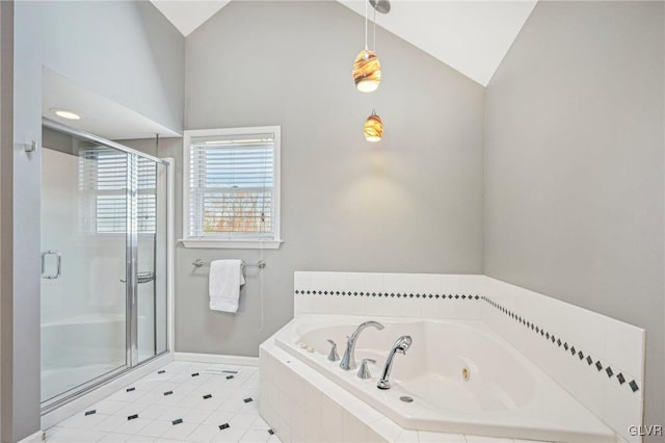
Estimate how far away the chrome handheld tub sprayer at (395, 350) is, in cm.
157.6
